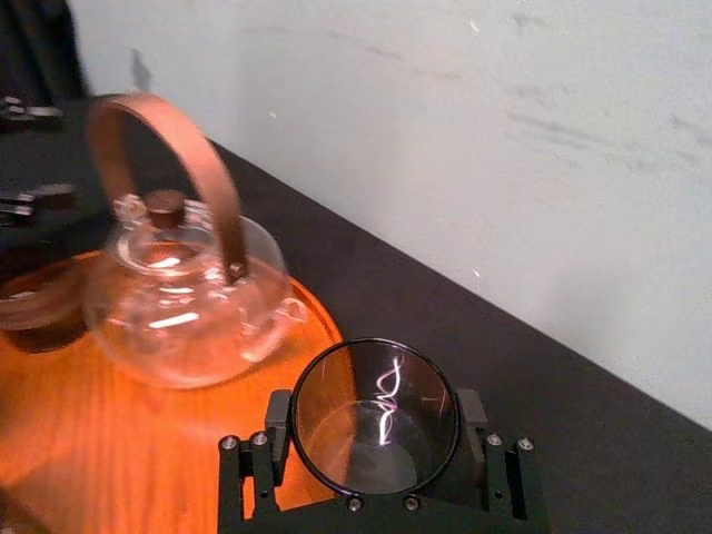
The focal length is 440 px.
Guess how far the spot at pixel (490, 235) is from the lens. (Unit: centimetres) ~37.6 cm.
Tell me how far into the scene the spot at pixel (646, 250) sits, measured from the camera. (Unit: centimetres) ~29.2 cm.
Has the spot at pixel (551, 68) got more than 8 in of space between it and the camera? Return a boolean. True
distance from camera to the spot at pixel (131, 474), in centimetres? ~26.7 cm.
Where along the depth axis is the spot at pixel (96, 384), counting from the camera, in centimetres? ~31.5 cm.
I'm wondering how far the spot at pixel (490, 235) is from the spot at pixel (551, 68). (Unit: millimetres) ~138 mm.
